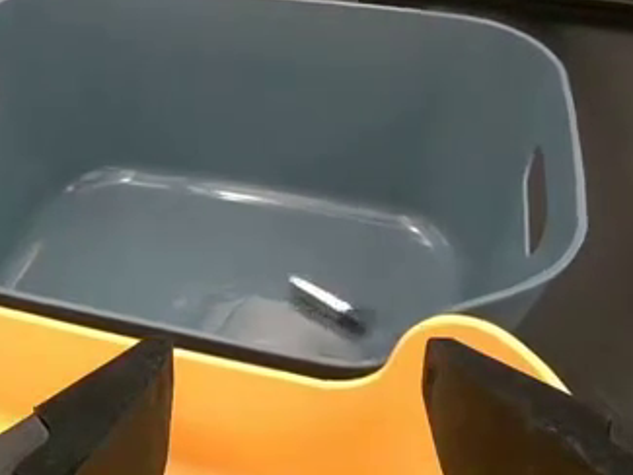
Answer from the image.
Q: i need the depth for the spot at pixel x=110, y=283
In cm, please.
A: 34.6 cm
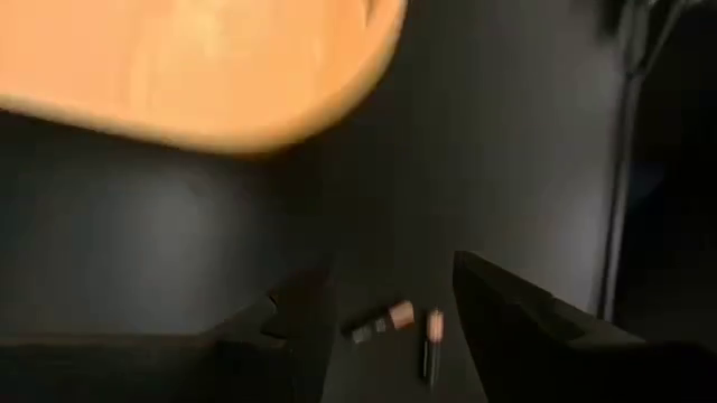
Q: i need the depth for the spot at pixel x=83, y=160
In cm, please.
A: 17.9 cm
